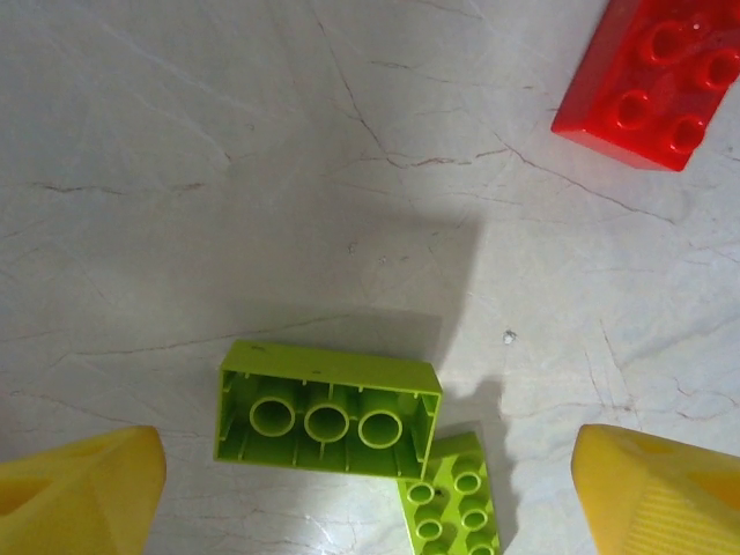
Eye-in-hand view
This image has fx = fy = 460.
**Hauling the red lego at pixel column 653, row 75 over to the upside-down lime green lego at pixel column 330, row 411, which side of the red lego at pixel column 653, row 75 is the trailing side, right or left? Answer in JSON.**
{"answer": "right"}

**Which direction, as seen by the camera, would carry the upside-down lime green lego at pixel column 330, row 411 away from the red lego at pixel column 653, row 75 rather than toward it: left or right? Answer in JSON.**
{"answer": "left"}

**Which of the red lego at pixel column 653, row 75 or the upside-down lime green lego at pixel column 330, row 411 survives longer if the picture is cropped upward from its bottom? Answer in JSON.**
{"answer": "the red lego"}

